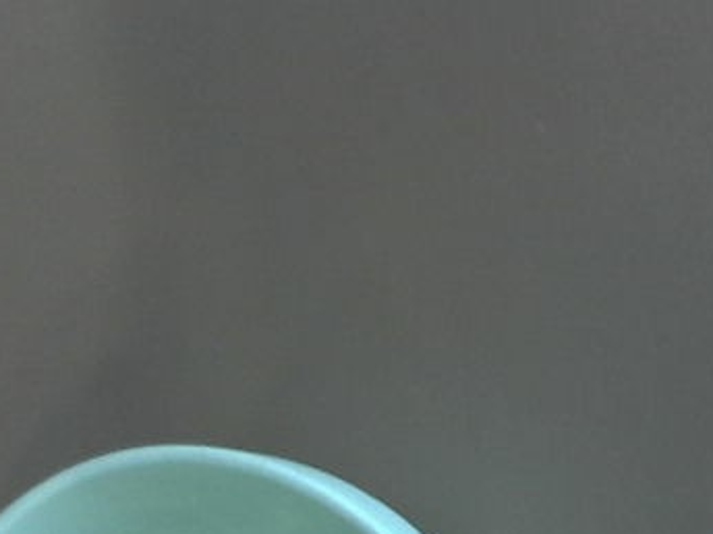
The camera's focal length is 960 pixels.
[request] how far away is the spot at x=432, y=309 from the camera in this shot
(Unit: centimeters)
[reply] 22.4 centimeters
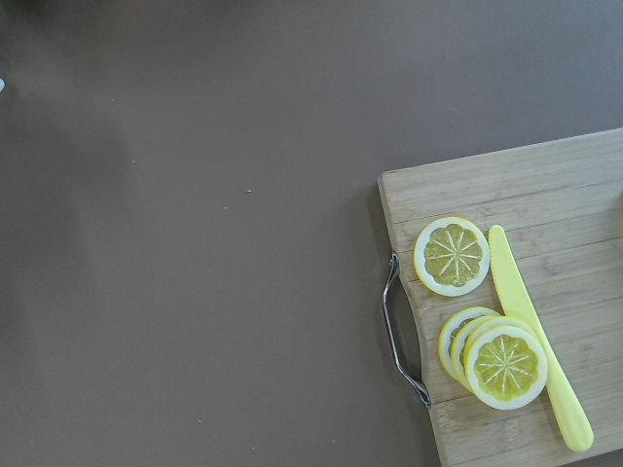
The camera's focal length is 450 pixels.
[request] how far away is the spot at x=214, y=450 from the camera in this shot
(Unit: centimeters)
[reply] 32.5 centimeters
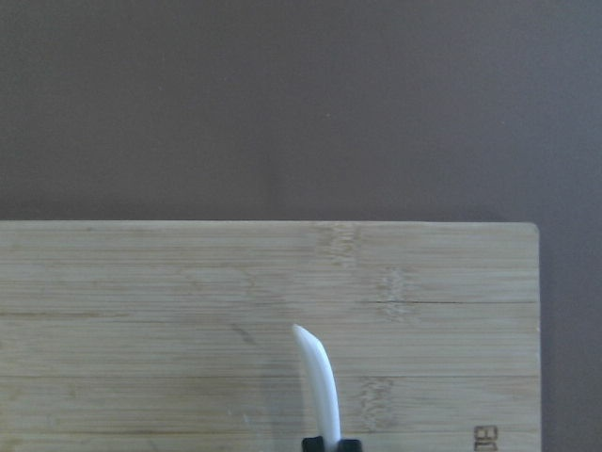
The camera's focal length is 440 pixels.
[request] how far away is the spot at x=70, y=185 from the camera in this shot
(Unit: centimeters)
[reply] 19.8 centimeters
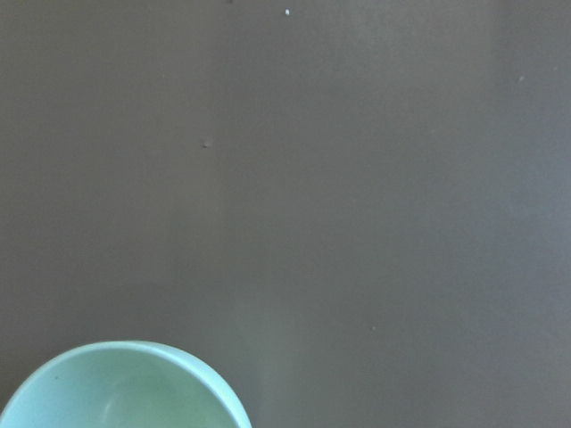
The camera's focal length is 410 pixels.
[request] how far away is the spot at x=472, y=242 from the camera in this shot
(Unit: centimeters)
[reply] 23.4 centimeters
